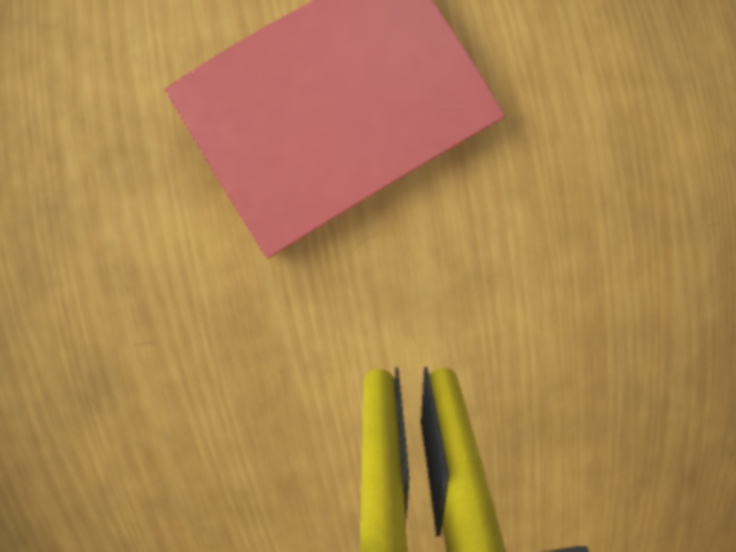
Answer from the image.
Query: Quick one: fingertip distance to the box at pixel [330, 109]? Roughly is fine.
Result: 0.15 m
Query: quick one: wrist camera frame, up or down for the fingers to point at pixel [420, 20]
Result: up
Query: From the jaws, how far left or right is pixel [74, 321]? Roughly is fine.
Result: left by 0.18 m
